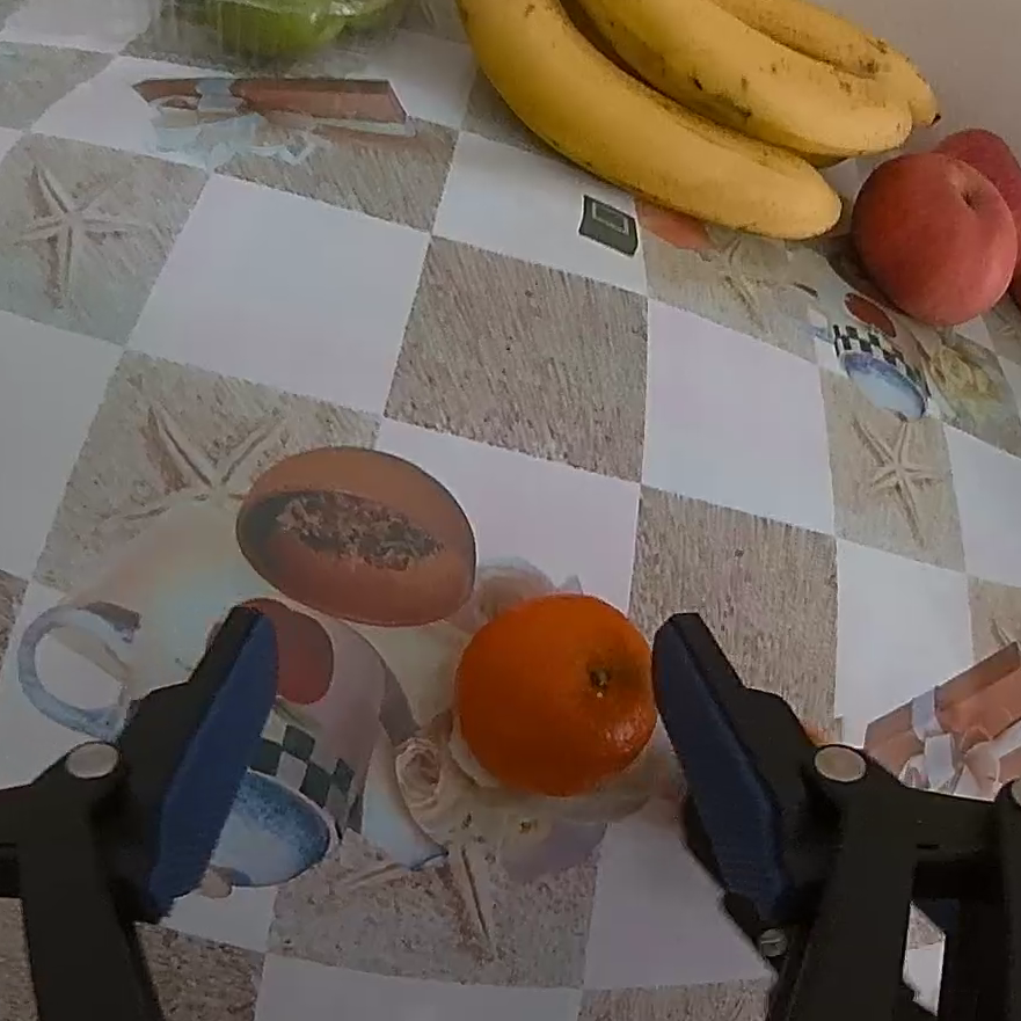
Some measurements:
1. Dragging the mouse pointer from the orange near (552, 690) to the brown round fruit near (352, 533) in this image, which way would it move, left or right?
Left
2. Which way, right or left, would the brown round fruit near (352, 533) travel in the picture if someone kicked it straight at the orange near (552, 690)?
Right
